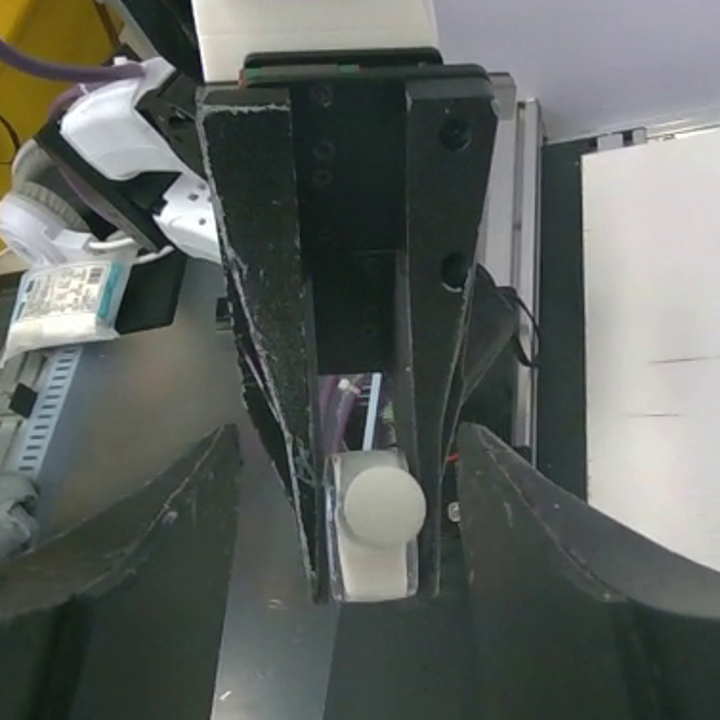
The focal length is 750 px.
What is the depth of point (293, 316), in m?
0.184
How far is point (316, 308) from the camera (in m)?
0.218
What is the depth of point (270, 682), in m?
0.506
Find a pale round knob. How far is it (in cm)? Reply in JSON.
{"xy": [384, 501], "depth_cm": 14.2}
